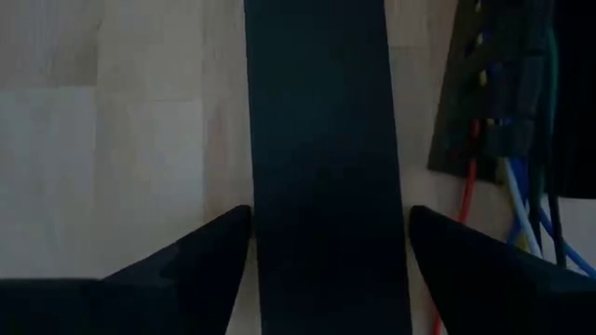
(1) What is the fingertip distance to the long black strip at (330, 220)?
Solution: 0.3 inches, roughly.
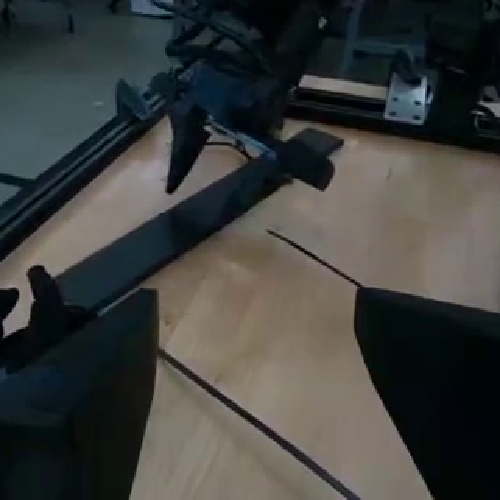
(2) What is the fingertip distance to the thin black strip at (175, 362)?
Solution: 9.7 inches, roughly.
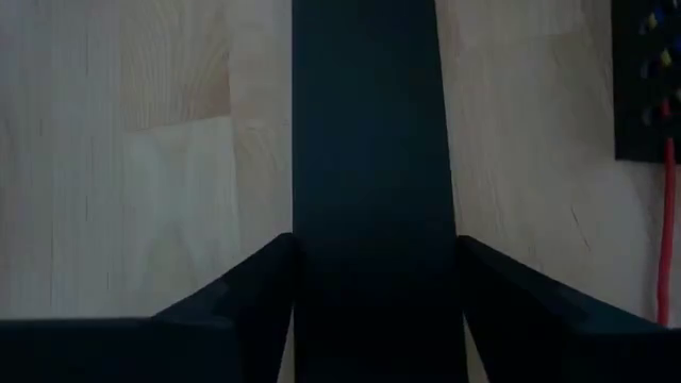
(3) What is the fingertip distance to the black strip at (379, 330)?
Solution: 1.0 inches, roughly.
